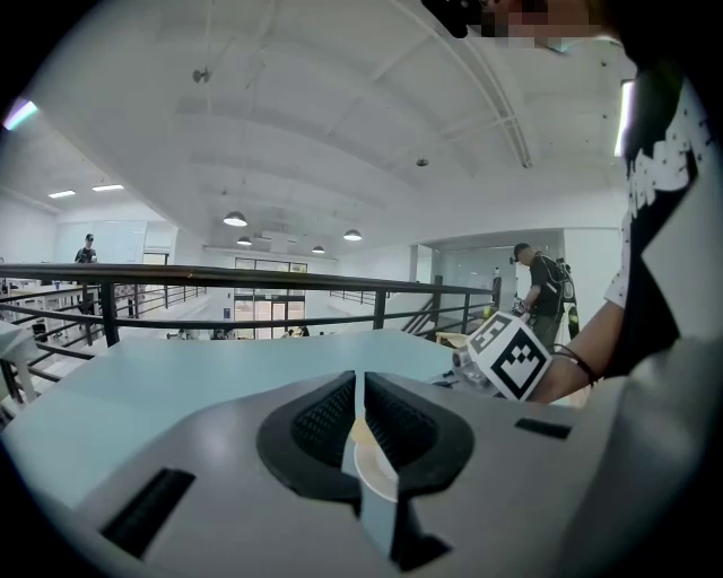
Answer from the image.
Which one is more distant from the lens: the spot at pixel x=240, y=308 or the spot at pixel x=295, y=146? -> spot at pixel x=240, y=308
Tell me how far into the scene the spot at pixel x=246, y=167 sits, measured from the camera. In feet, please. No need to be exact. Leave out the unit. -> 10
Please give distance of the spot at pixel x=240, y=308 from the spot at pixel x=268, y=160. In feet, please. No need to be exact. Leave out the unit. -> 19
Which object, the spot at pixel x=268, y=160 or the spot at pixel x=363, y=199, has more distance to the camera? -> spot at pixel x=363, y=199
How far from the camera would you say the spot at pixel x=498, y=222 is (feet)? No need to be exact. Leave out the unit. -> 9
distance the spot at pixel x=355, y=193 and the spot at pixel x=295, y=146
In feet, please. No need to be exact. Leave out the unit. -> 7
